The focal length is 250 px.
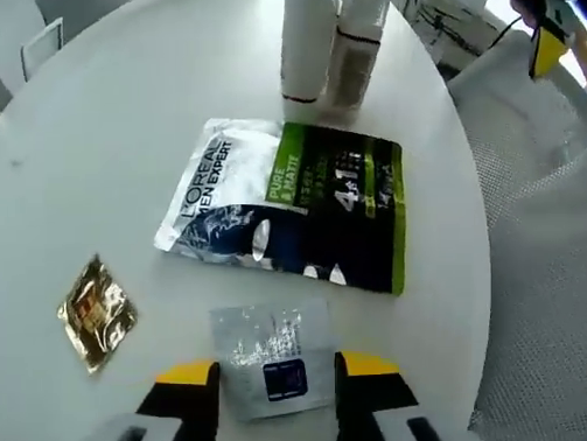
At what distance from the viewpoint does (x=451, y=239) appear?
0.514 ft

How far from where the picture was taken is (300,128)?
182 millimetres

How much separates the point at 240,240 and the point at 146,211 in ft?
0.25

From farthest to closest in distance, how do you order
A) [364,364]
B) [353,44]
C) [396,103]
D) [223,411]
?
[396,103] > [353,44] > [223,411] > [364,364]

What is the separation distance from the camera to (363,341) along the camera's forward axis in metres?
0.13

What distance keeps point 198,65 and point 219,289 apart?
25.3 centimetres

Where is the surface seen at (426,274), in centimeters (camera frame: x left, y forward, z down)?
(-8.9, 14.5, 3.4)

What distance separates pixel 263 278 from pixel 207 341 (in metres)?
0.05

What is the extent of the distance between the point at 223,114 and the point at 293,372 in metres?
0.20

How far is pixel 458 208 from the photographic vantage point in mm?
169

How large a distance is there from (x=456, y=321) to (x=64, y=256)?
301mm

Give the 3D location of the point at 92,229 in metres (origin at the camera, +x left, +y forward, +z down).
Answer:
(0.154, 0.144, 0.003)

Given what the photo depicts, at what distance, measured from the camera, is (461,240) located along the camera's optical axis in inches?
6.18

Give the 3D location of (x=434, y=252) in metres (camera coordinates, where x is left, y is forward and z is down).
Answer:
(-0.099, 0.151, 0.020)

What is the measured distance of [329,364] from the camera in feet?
0.38

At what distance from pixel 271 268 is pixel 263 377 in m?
0.06

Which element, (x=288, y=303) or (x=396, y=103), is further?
(x=396, y=103)

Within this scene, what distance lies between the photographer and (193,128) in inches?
7.28

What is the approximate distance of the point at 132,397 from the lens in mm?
99

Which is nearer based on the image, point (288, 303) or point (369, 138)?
point (288, 303)

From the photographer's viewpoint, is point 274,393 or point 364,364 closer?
point 364,364

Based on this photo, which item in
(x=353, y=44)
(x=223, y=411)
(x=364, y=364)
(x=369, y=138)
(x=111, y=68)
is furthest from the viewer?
(x=111, y=68)

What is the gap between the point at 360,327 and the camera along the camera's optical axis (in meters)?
0.13
